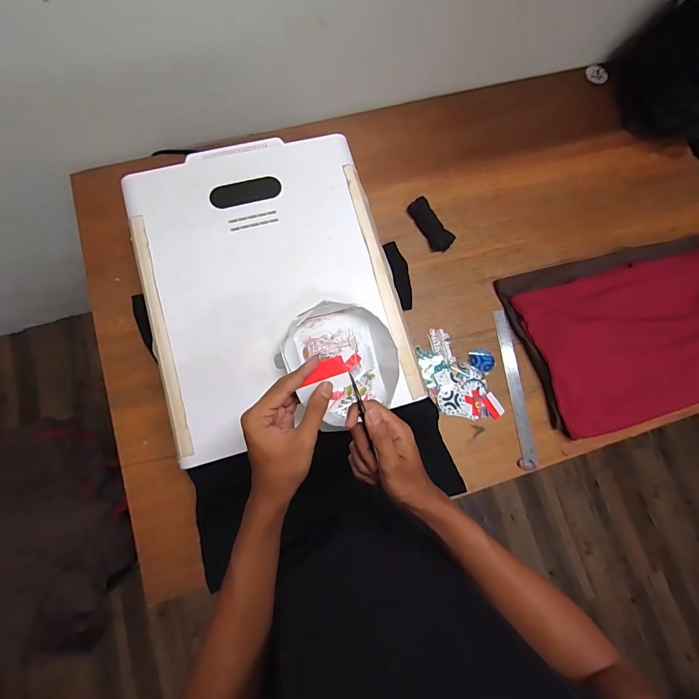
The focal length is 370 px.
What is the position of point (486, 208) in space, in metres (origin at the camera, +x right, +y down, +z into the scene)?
(0.324, -0.333, 0.882)

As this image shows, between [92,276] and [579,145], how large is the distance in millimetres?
1178

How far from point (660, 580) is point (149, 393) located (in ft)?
6.624

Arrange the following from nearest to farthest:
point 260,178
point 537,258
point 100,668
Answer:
point 260,178
point 537,258
point 100,668

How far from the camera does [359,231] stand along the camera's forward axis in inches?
25.20

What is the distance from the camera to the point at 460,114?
0.913 metres

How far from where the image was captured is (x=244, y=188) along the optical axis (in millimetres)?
638

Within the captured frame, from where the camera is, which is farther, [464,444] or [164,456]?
[464,444]

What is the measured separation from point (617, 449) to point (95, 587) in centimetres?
188.6

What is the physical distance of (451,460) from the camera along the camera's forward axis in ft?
2.459

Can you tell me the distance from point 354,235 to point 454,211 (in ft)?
1.157

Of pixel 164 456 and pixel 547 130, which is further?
pixel 547 130

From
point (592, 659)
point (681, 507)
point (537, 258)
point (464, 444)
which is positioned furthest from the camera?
point (681, 507)

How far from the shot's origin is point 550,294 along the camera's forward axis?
82.5 centimetres

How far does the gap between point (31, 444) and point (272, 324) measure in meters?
0.724

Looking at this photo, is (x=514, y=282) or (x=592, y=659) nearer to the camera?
(x=592, y=659)

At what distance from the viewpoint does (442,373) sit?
2.563ft

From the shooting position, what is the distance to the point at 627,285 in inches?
33.11

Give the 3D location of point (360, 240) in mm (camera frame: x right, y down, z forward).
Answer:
(19, -189, 638)

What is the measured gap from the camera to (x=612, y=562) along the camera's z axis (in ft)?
5.069

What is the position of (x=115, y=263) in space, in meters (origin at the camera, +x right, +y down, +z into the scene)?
(-0.502, -0.185, 0.773)

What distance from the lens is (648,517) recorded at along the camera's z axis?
5.187 feet

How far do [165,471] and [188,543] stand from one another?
138 mm
